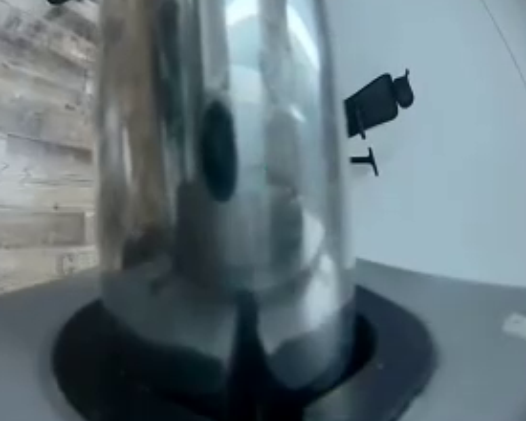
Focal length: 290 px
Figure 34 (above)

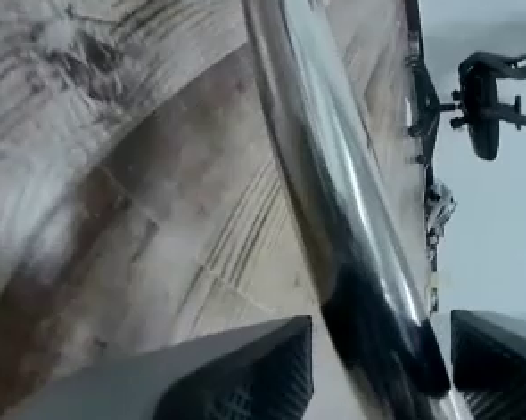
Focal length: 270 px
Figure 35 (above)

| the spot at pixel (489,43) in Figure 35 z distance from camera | 3.5 ft. |
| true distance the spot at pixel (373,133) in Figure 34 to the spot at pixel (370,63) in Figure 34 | 2.1 ft. |
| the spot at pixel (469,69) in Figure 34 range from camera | 6.6 ft. |
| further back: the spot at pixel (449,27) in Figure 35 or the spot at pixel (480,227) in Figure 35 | The spot at pixel (480,227) in Figure 35. |
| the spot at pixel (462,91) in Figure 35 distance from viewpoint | 3.5 ft. |
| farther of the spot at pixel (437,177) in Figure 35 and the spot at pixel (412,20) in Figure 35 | The spot at pixel (437,177) in Figure 35. |
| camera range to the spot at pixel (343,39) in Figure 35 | 1.3 ft. |
